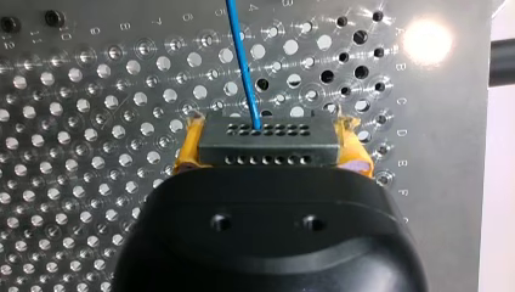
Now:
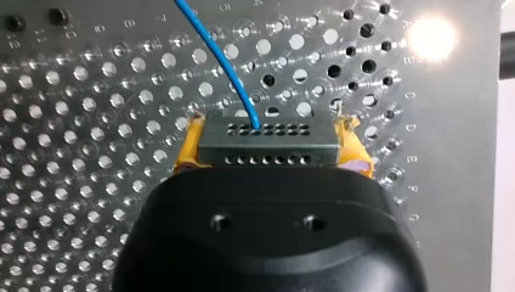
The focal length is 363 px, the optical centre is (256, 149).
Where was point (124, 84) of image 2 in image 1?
[119, 86]
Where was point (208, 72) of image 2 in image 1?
[203, 75]
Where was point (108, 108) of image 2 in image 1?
[102, 110]
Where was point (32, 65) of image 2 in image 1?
[26, 65]
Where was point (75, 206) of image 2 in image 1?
[68, 206]
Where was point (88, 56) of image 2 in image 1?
[83, 58]
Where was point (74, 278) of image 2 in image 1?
[65, 277]
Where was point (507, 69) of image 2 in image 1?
[497, 77]
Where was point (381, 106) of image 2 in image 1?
[373, 111]
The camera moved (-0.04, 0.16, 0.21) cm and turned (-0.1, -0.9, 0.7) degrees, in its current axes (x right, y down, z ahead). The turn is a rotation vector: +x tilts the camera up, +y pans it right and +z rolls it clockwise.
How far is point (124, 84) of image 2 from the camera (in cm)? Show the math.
Match in image 1: (119, 86)
Lens distortion: small
Without the rotation = (119, 86) rotated by (0.1, 0.9, -0.7) degrees = (125, 87)
Parallax in y = 87 - 84 = 3 px, too small to triangulate
Depth by eye ≈ 23.7 cm
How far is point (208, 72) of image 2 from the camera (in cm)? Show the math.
Match in image 1: (203, 75)
Lens distortion: small
Without the rotation = (203, 75) rotated by (0.1, 0.9, -0.7) degrees = (208, 75)
Parallax in y = 75 - 72 = 3 px, too small to triangulate
Depth by eye ≈ 22.8 cm
